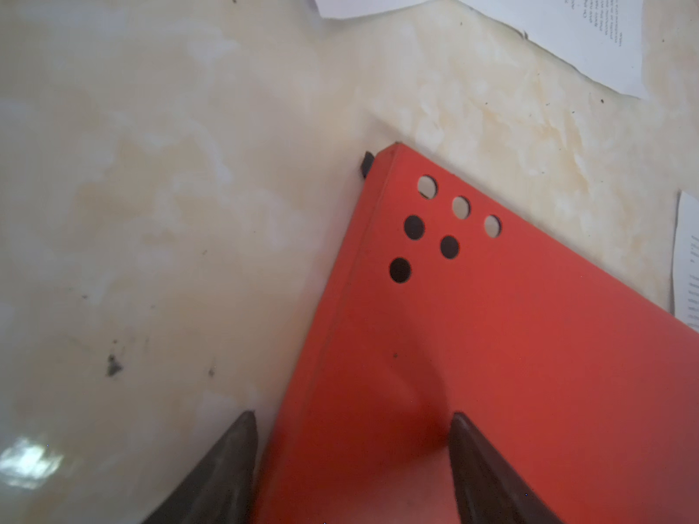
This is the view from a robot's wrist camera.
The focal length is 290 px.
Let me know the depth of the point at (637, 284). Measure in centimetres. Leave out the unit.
21
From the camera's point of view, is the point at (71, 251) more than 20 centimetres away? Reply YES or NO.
NO
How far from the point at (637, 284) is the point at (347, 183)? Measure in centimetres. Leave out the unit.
24
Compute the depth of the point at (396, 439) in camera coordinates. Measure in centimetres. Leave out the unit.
10
